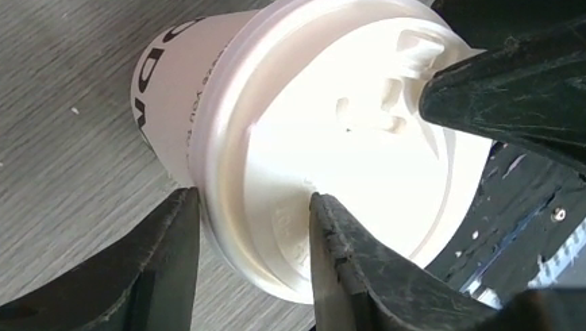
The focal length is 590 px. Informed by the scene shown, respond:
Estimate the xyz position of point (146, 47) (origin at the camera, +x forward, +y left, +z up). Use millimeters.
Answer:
(230, 59, 47)

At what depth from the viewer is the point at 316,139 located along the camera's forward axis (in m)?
0.143

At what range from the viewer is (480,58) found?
14.3 centimetres

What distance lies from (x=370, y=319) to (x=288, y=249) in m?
0.075

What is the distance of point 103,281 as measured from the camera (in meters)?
0.086

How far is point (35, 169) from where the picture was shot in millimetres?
224

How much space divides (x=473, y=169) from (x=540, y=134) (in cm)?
2.5

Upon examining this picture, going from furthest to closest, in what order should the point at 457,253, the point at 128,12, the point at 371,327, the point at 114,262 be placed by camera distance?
the point at 457,253 > the point at 128,12 > the point at 114,262 > the point at 371,327

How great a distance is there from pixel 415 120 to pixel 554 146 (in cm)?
3.5

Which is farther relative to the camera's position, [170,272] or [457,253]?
[457,253]

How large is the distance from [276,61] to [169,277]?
0.191 ft

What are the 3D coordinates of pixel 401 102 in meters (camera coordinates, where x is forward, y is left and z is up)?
(0.153, -0.028, 0.017)

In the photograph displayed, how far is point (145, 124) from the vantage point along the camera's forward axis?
21.3 cm

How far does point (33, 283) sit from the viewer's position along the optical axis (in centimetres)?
23.5

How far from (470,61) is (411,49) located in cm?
1.5

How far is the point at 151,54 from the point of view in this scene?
0.220 metres

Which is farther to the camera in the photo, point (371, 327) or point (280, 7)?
point (280, 7)

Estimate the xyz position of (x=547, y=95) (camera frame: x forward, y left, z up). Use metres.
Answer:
(0.139, -0.059, 0.017)

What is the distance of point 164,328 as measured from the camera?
0.315ft

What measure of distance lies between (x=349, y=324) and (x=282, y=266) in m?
0.069

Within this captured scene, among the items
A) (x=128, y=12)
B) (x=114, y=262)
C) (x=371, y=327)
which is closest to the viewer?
(x=371, y=327)

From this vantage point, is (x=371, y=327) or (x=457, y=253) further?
(x=457, y=253)

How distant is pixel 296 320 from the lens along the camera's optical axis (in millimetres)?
316
